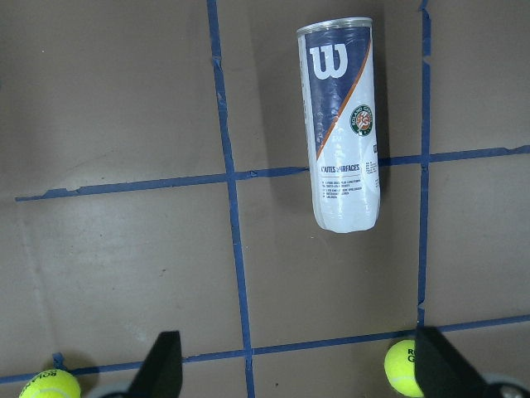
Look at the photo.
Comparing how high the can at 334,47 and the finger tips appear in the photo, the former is higher.
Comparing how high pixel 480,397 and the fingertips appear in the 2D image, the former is lower.
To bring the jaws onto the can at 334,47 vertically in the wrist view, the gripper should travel 18.3 centimeters up.
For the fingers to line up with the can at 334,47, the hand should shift 5.1 centimeters to the right.
